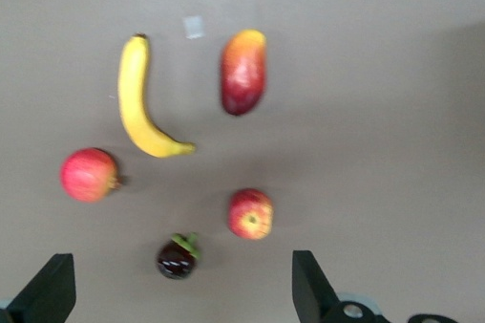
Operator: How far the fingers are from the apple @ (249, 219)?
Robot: Around 381 millimetres, I'd say.
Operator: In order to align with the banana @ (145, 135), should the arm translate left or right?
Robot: Easy: left.
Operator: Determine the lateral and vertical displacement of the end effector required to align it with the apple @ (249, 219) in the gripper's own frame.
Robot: Shift 68 millimetres to the right and 111 millimetres down.
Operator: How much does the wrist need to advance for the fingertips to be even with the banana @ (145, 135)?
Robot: Looks like 381 millimetres.
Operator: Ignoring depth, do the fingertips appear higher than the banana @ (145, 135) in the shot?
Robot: No.
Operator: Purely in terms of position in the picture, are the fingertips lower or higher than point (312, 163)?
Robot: In the picture, the fingertips appear lower than point (312, 163).
